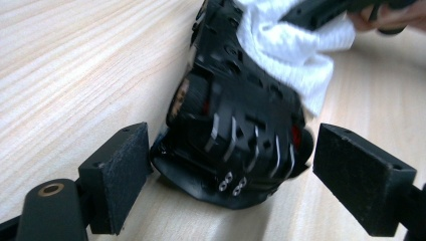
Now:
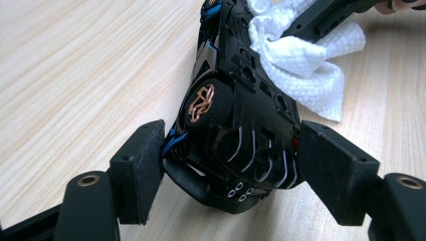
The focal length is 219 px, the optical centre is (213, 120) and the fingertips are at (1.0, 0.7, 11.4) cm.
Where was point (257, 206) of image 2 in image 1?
[263, 203]
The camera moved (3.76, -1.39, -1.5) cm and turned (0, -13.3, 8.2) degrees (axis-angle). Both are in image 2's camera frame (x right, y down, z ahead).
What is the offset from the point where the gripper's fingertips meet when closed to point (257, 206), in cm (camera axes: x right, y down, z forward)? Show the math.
In image 1: (263, 203)
Lens distortion: small
Without the rotation = (263, 203) rotated by (0, 13.3, -8.2) degrees = (333, 198)
Parallax in x = 333 - 257 = 76 px
Pixels from centre = 333 - 213 = 120 px
Depth = (focal length * move right - pixels from centre * move ahead) / parallax = (219 * 3.76 - 120 * (-1.5)) / 76 = (823.44 - (-180)) / 76 = 1003.44 / 76 = 13.2 cm
Right of the camera = (x - centre x) * depth / focal length = (257 - 213) * 13.2 / 219 = 2.7 cm
Down from the camera = (y - centre y) * depth / focal length = (206 - 120) * 13.2 / 219 = 5.2 cm
From the fingertips = (right, down, depth) - fingertips = (2.7, 5.2, 13.2) - (1.0, 0.7, 11.4) = (1.7, 4.5, 1.8) cm
Between the fingers? no
